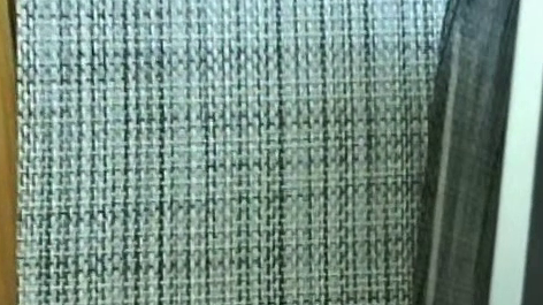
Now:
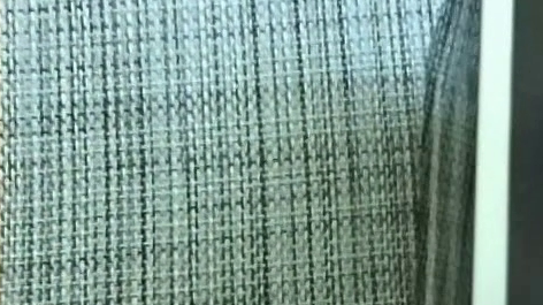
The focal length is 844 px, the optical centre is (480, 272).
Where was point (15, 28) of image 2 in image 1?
out of view
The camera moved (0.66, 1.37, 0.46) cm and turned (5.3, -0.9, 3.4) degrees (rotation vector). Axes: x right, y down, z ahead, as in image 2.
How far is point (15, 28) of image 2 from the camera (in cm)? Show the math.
Same point in image 1: out of view, so can't triangulate
Depth by eye ≈ 22.6 cm
